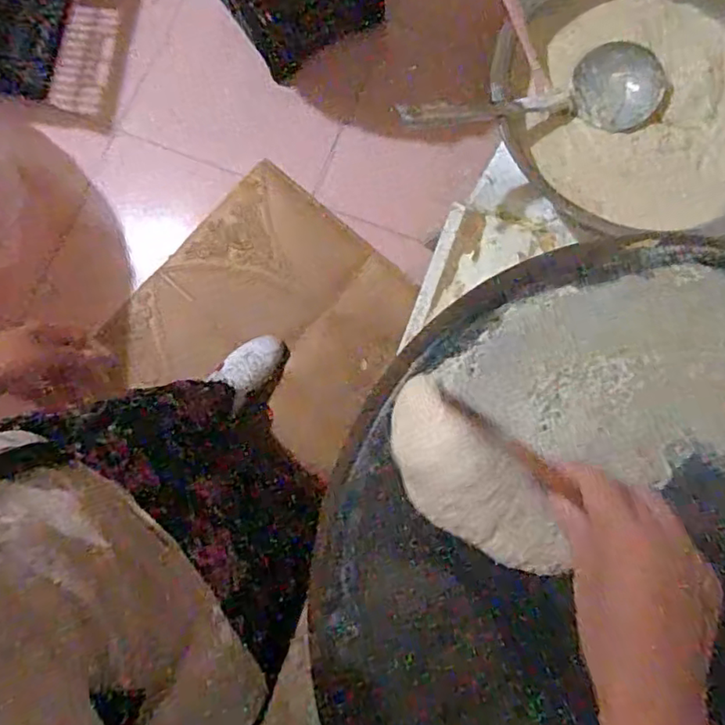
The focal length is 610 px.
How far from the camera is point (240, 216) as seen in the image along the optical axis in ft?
4.279

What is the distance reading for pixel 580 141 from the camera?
2.292 feet

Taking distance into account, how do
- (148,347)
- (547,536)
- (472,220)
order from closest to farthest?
(547,536) → (472,220) → (148,347)

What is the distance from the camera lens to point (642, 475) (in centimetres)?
43.6

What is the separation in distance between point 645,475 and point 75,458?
495mm

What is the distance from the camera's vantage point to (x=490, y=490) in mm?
408

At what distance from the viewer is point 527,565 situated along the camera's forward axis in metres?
0.423

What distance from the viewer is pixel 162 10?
1.268 meters

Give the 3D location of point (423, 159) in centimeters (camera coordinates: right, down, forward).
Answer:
(13.4, -44.2, 127.5)

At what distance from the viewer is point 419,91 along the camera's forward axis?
1.297 meters

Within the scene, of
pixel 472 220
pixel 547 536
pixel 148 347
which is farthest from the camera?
pixel 148 347

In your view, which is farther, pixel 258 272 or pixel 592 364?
pixel 258 272

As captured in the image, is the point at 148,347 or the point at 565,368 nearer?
the point at 565,368

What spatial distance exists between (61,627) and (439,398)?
290 millimetres

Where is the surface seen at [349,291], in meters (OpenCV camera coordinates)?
(-0.026, -0.152, 1.265)

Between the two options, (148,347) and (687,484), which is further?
(148,347)

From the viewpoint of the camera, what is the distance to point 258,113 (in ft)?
4.479

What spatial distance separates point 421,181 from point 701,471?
0.967 m

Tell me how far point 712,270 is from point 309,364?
896mm

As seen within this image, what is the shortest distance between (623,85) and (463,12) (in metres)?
0.657

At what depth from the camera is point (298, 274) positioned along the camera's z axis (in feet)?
4.218

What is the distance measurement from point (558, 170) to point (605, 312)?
31.8 centimetres

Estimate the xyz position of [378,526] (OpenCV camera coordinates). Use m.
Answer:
(0.013, 0.117, 0.460)
